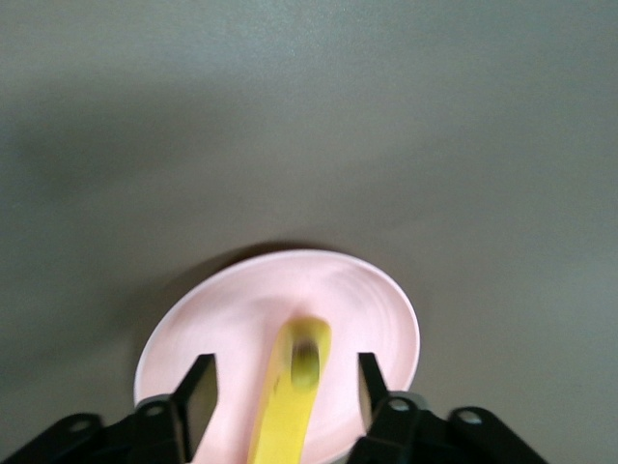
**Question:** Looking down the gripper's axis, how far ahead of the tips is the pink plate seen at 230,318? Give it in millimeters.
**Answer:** Close to 82 mm.

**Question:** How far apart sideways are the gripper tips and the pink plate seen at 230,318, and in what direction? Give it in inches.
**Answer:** I'd say 1.6 in to the left.

